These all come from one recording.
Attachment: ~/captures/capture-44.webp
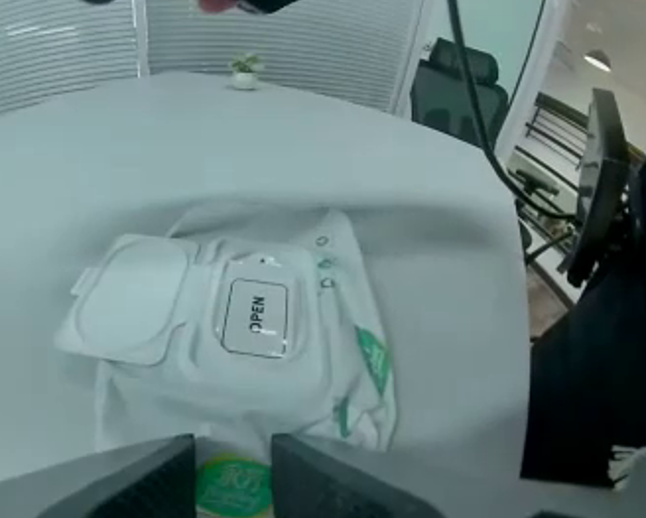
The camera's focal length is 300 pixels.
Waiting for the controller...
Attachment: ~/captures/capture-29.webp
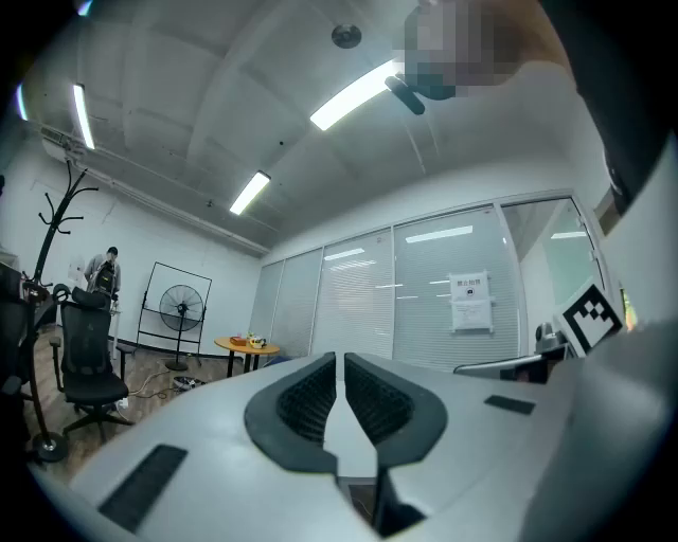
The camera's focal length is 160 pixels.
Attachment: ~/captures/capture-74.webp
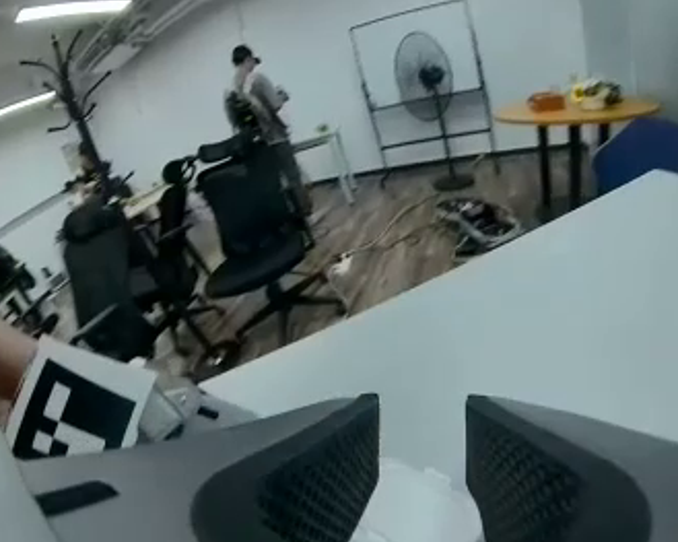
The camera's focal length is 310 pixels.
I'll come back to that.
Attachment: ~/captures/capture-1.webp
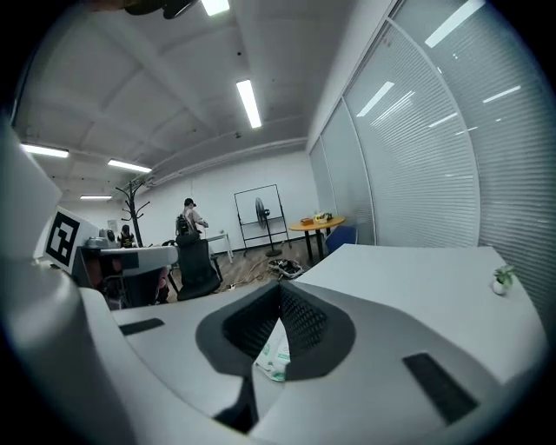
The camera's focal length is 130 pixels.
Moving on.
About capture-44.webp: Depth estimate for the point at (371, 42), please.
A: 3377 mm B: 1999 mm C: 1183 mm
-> C
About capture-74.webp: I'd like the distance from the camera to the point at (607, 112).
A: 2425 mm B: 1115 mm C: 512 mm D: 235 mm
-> B
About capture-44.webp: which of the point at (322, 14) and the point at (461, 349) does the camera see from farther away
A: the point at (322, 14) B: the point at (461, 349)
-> A
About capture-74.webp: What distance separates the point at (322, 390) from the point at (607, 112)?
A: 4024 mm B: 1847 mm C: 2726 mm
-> B
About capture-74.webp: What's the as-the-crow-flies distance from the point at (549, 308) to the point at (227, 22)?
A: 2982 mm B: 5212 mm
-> B
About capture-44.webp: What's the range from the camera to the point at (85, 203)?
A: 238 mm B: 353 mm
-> A
